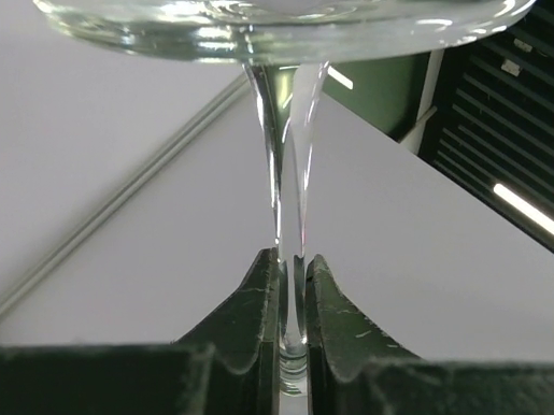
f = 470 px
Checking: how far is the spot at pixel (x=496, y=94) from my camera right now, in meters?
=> 2.915 m.
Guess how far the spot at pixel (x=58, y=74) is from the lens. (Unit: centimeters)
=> 78.4 cm.
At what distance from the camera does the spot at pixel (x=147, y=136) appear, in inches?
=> 40.9 in.
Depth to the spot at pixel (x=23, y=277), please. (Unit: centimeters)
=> 102.9 cm.
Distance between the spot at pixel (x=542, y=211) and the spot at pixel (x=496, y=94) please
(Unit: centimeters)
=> 106.2 cm.
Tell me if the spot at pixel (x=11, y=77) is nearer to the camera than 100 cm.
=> Yep.
